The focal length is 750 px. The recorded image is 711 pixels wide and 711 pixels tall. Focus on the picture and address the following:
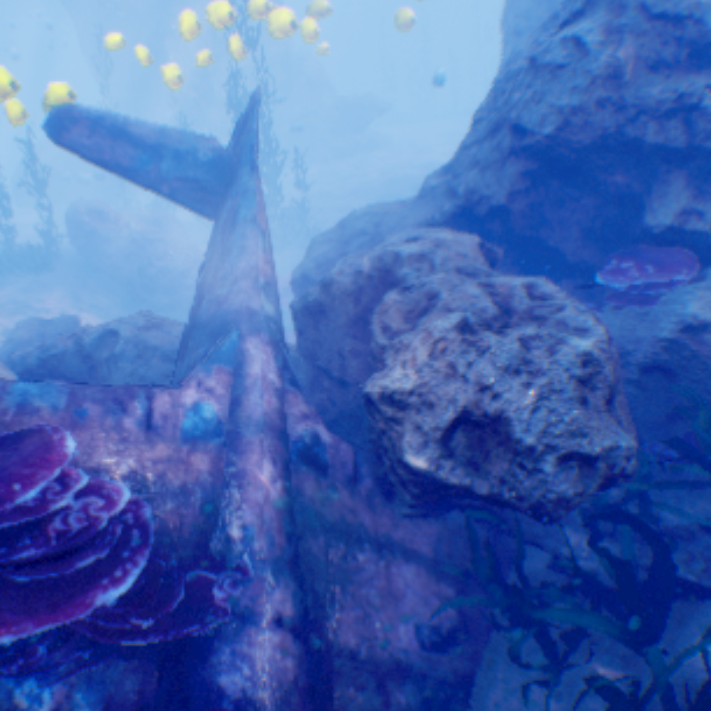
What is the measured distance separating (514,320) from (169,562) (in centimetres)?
323

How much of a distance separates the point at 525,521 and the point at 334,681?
251 centimetres

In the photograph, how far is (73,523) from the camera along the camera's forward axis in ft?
14.5

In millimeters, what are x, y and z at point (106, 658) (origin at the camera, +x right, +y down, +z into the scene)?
(-1674, 2033, 4699)

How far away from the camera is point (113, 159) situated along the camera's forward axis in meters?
9.14

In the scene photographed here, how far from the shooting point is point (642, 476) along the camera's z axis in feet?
22.5

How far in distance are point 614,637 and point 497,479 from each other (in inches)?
79.6

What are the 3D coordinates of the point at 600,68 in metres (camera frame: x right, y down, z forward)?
(2.35, -2.86, 8.19)

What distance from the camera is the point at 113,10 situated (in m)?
35.6

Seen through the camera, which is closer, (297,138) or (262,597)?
(262,597)

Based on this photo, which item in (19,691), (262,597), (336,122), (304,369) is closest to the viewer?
(19,691)

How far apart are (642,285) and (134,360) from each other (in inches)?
217

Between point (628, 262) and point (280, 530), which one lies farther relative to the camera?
point (628, 262)

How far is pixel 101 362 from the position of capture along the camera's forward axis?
8956 millimetres

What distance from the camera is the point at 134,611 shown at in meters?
4.76

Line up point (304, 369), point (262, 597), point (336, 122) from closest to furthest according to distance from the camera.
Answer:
point (262, 597)
point (304, 369)
point (336, 122)

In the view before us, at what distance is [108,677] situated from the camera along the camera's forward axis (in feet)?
15.2

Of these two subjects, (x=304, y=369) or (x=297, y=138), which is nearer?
(x=304, y=369)

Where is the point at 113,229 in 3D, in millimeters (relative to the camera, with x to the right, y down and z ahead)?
(-7844, -4015, 23027)

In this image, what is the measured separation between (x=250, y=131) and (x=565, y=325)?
5600 mm

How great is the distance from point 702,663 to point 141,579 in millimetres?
3880

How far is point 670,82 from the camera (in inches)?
328

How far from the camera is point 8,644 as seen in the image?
4.45m
